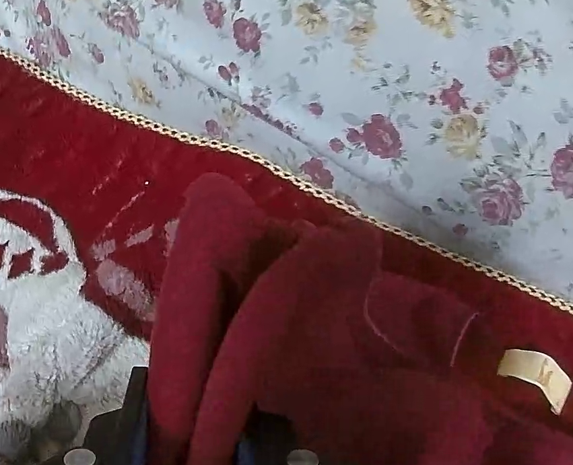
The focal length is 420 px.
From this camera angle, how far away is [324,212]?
0.844ft

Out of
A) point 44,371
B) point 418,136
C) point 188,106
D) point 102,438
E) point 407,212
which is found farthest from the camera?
point 188,106

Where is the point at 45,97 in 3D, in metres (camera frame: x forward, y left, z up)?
(0.282, 0.188, 0.116)

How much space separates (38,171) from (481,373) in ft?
1.035

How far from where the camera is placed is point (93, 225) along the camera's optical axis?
0.807ft

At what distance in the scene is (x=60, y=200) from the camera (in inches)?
10.28

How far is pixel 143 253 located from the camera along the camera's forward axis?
0.215m

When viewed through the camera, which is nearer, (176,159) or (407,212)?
(407,212)

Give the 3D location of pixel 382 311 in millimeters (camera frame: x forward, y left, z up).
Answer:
(191, -47, -36)

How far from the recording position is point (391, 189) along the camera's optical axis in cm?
24.0

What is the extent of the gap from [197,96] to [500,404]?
252 mm

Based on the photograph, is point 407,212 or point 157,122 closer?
point 407,212

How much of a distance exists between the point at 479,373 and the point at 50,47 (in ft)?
1.259

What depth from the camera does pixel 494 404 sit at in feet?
0.530

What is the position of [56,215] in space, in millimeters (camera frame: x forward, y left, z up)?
(254, 157, 14)

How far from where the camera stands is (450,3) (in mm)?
178

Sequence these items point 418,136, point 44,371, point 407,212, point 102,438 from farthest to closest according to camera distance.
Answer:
1. point 407,212
2. point 418,136
3. point 44,371
4. point 102,438

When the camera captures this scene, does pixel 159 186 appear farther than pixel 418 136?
Yes

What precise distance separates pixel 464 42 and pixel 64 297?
259 mm

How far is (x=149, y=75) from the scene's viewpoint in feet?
0.881

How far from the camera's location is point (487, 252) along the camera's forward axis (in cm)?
23.1

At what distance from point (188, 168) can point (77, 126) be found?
0.103 metres

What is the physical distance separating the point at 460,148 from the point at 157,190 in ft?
0.615
